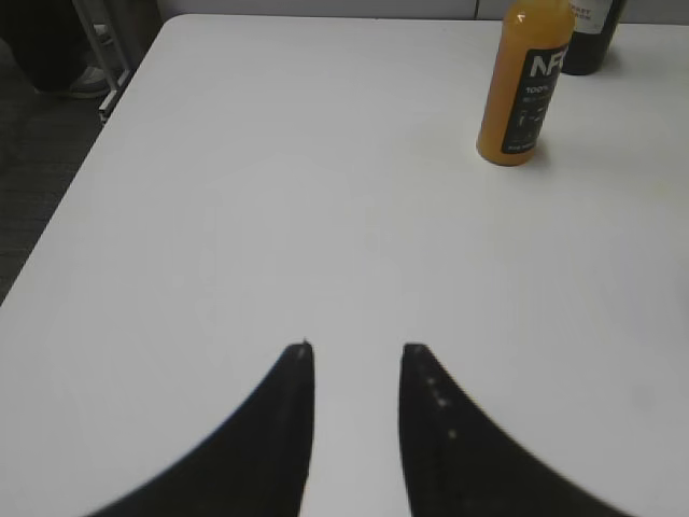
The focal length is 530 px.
Q1. How far ahead of your fingertips is the juice bottle near (x=526, y=85), counting only the way the gripper faces, in centimetres? Leave out the unit.
A1. 35.9

Q2. Relative to the gripper, how far over to the left or right is the juice bottle near (x=526, y=85), in centimetres? Leave out the unit. Positive means right.
A2. 14.4

